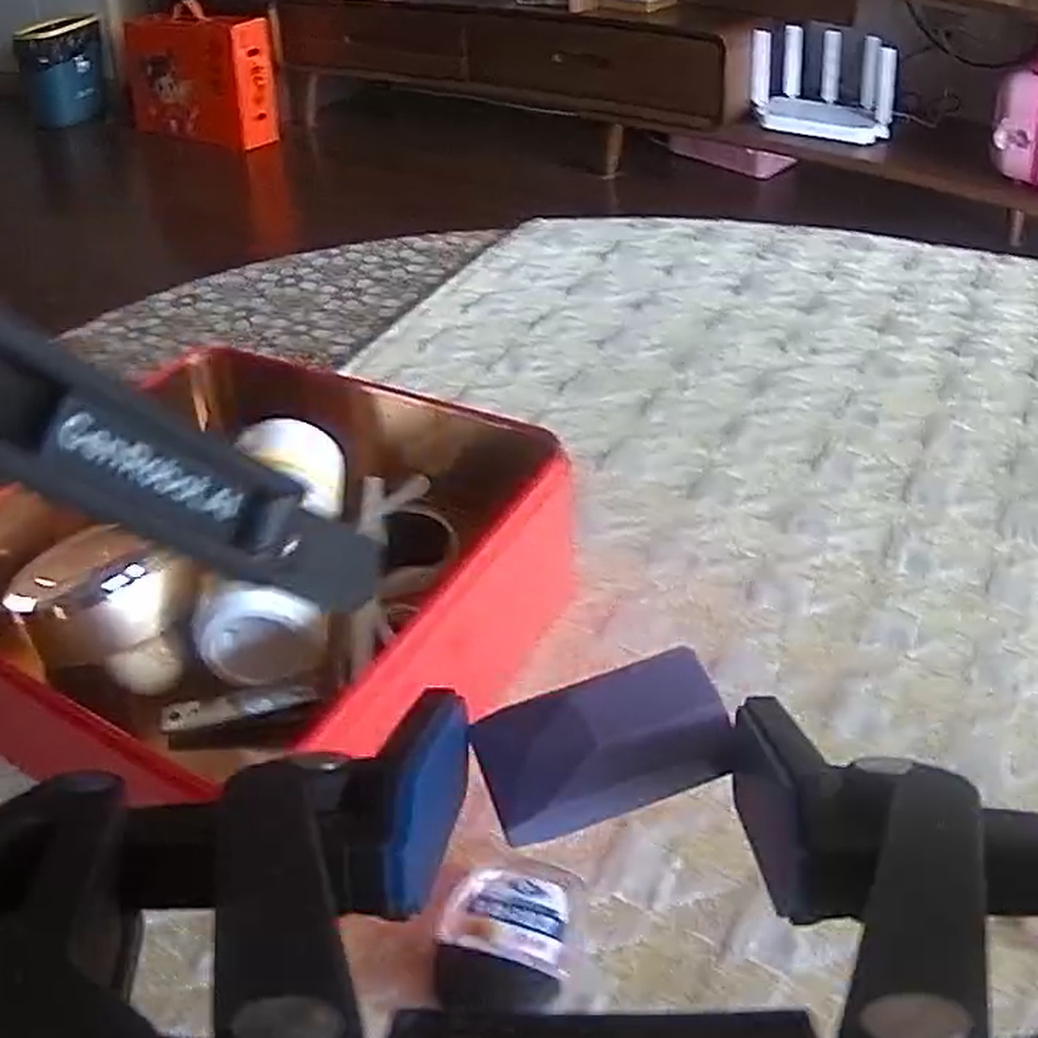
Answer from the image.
**Question:** Does the purple block surpass 3 centimeters in width?
(a) Yes (b) No
**Answer:** b

**Question:** Please, the length of the purple block?
(a) 3 centimeters (b) 2 centimeters (c) 1 centimeter
**Answer:** a

**Question:** Find which of the red box at column 201, row 76 and the purple block lies farther from the camera.
(a) the purple block (b) the red box
**Answer:** b

